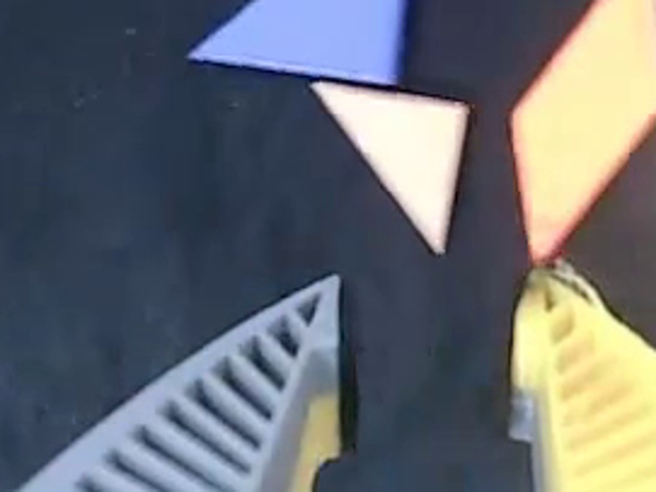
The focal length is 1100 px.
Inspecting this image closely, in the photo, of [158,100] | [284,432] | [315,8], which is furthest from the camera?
[158,100]

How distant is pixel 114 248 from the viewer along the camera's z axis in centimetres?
26.7

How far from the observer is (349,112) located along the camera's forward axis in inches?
9.50

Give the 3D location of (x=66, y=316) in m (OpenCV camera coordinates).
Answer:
(-0.062, 0.016, 0.273)

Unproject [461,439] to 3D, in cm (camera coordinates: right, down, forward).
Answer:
(3.2, 4.6, 26.7)

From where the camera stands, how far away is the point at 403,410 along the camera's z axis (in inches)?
10.51

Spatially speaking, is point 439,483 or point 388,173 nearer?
point 388,173

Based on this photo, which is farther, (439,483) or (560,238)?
(439,483)

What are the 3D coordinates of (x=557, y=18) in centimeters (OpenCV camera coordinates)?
(5.0, -5.0, 23.6)

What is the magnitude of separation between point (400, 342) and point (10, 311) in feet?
0.310

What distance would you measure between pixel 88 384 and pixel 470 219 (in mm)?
102

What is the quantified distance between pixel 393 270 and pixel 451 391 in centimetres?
3.2

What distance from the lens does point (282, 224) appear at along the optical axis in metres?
0.258

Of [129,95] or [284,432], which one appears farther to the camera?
[129,95]

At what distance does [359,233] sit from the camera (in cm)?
25.6

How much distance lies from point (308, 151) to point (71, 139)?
0.056m

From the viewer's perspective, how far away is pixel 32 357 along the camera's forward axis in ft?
0.913

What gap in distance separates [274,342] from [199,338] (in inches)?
6.13

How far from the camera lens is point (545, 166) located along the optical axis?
24.3 centimetres

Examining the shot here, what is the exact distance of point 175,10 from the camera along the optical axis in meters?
0.249

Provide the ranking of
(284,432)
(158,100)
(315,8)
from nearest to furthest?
(284,432), (315,8), (158,100)

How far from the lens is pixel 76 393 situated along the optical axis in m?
0.279

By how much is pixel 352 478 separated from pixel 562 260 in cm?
7.5
